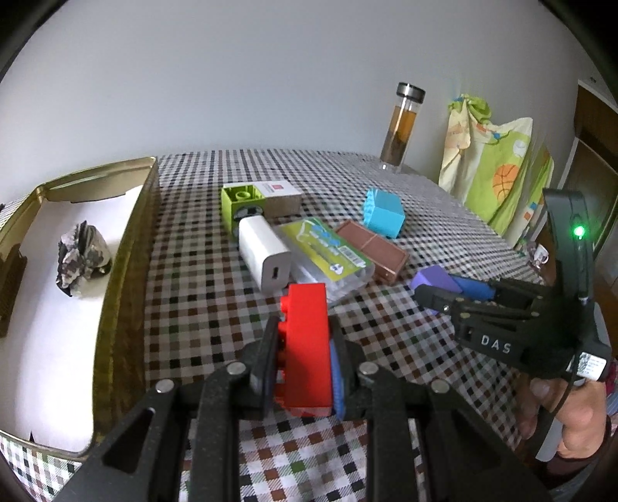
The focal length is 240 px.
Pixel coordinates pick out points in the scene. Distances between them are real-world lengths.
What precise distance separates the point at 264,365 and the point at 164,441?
46 millimetres

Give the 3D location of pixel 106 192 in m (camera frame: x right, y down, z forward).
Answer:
(-0.242, -0.089, 0.209)

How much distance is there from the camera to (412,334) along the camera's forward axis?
16.1 centimetres

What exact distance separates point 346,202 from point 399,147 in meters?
0.284

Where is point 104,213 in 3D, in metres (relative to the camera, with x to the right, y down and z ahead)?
(-0.223, -0.057, 0.193)

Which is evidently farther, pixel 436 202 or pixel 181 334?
pixel 436 202

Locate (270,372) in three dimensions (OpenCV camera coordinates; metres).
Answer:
(-0.012, 0.040, 0.079)

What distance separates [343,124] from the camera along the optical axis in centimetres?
46.4

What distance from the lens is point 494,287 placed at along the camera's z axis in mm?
156

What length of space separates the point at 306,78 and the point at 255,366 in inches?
19.52

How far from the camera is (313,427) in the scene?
10.3cm

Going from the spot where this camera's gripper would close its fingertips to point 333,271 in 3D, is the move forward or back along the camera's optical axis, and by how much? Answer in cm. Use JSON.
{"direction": "forward", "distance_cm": 2.9}

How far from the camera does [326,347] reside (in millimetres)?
98

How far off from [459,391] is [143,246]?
0.259 meters

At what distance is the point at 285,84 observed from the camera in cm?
36.2

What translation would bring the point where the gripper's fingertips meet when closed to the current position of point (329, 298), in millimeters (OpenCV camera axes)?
(19, -11, 29)

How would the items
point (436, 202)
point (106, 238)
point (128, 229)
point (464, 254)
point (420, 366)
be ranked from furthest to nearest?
point (436, 202) > point (464, 254) > point (106, 238) > point (420, 366) > point (128, 229)

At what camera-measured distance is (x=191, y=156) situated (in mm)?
360

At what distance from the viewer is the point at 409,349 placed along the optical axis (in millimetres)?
151

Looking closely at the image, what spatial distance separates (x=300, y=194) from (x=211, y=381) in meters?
0.210

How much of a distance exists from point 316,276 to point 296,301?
0.046 meters

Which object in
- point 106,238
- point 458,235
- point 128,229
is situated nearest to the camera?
point 128,229

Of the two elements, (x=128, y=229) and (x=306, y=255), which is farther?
(x=306, y=255)

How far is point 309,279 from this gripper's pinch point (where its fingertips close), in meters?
0.038

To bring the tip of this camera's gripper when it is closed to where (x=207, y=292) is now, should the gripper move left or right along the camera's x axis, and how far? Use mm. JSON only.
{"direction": "left", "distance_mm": 67}

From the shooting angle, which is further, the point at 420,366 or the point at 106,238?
the point at 106,238

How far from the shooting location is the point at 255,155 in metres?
0.398
